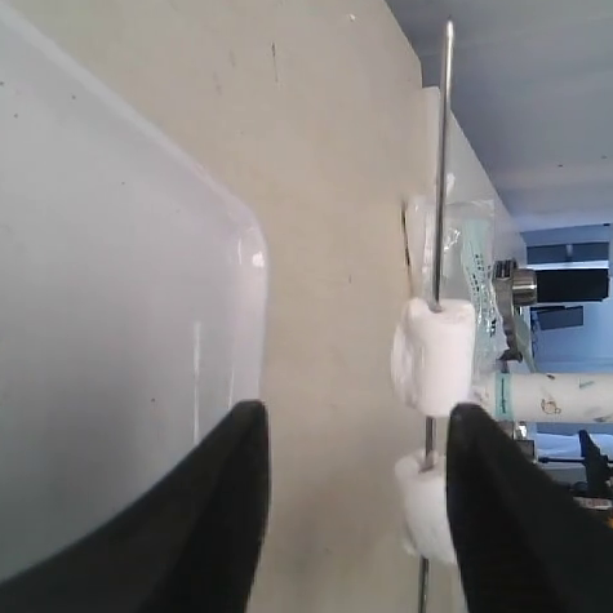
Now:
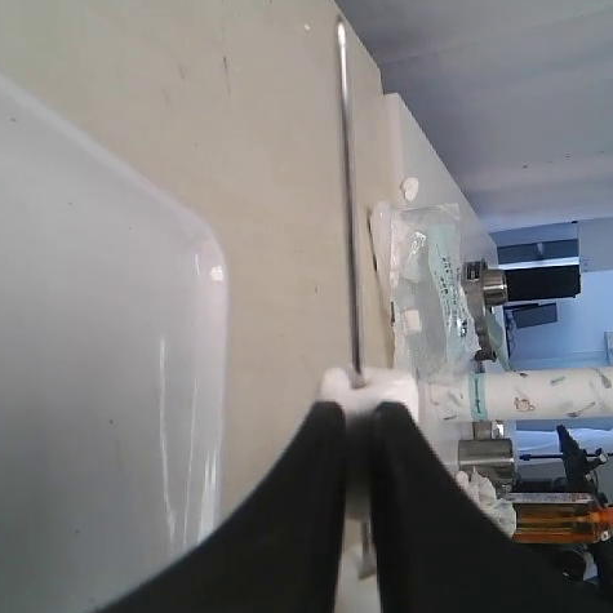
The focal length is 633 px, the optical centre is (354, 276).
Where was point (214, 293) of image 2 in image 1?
[255, 279]
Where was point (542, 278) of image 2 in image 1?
[570, 280]
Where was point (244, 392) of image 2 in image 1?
[278, 380]
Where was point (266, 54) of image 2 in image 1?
[312, 43]
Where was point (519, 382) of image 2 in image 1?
[546, 384]
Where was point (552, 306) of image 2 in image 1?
[579, 309]
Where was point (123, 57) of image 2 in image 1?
[176, 41]
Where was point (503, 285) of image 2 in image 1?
[534, 286]
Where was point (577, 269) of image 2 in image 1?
[606, 272]
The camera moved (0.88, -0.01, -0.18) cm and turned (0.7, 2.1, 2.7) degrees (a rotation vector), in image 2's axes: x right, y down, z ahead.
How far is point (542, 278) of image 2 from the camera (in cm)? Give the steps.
In image 1: (570, 280)
Lens distortion: small
Without the rotation = (570, 280) rotated by (-0.7, -2.1, -2.7) degrees = (545, 278)
Disparity in x = 545 - 542 = 3 px, too small to triangulate
Depth by eye ≈ 438.2 cm
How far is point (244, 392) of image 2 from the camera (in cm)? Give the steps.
In image 1: (278, 380)
Lens distortion: small
Without the rotation = (278, 380) rotated by (-0.7, -2.1, -2.7) degrees = (259, 393)
Disparity in x = 259 - 244 = 15 px
Pixels from centre = 259 - 354 = -95 px
Depth = (focal length × move right - pixels from centre × move ahead) / disparity = (633 × 0.88 - (-95) × (-0.18)) / 15 = (557.04 - 17.1) / 15 = 539.94 / 15 = 36.0 cm
